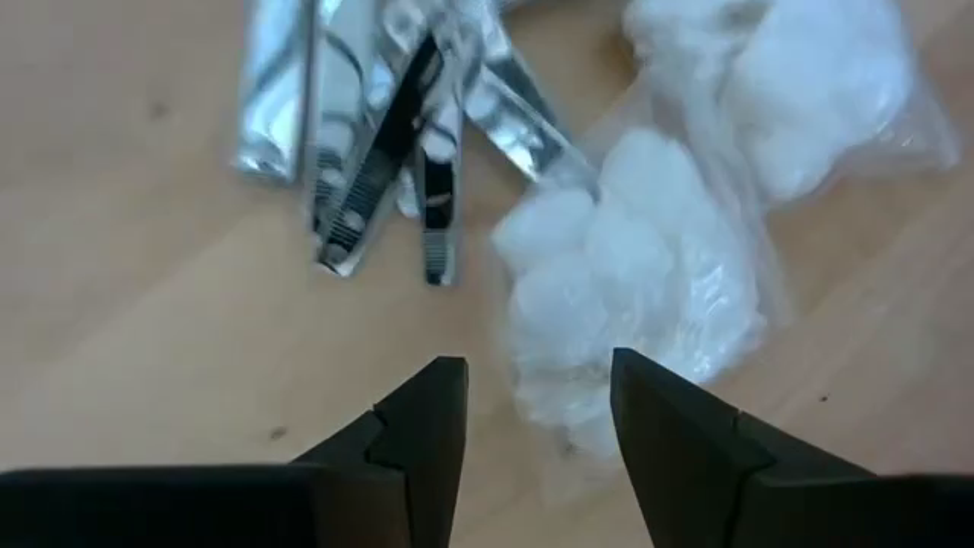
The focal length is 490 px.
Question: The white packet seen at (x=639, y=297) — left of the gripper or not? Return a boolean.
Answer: False

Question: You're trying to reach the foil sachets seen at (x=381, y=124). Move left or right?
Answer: left

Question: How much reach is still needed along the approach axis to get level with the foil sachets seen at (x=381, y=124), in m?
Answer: 0.050

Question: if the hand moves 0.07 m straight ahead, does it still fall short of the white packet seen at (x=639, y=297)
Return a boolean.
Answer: False

